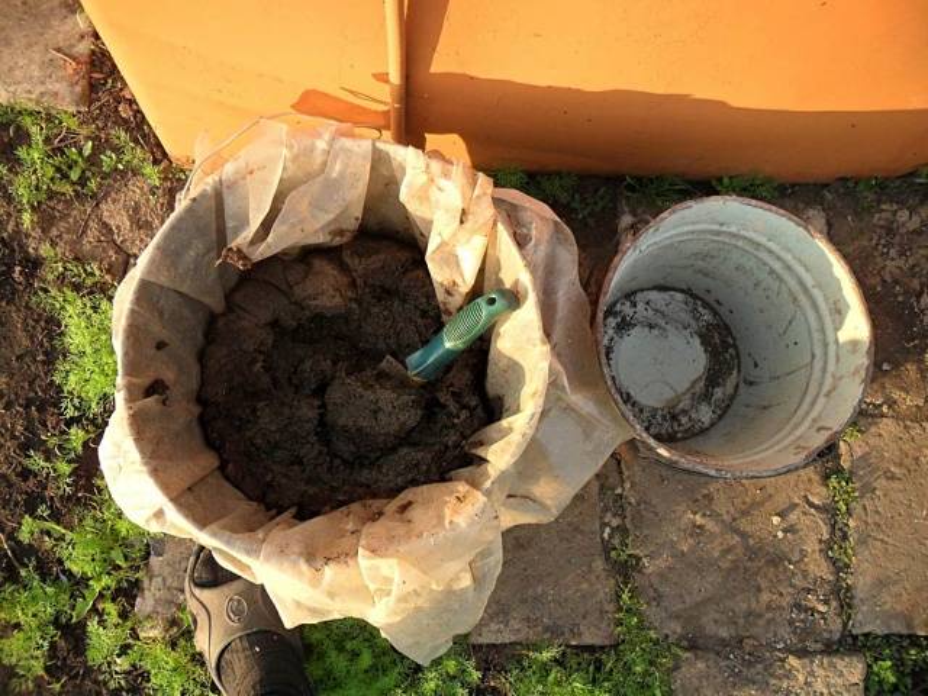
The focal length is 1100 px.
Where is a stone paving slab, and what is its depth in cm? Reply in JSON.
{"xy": [732, 556], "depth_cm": 132.6}
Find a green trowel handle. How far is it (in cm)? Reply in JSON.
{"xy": [460, 334], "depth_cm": 99.2}
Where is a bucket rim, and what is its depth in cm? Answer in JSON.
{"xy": [703, 460], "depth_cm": 107.8}
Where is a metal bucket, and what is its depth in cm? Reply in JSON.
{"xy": [761, 321], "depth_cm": 127.7}
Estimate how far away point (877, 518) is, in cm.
134.3
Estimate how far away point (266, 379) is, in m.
1.075
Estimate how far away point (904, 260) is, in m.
1.376
